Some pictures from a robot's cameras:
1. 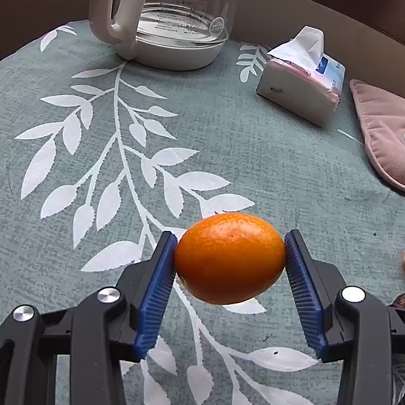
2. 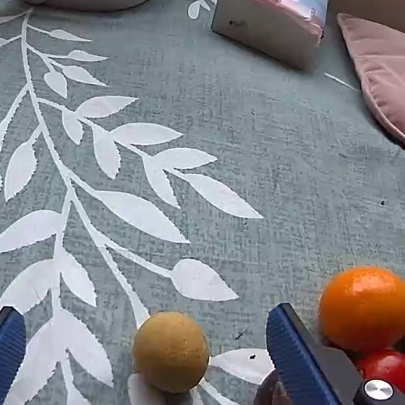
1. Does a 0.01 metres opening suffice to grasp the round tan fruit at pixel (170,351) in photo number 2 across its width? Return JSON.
{"value": false}
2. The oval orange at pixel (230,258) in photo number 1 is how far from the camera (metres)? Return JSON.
{"value_m": 0.103}
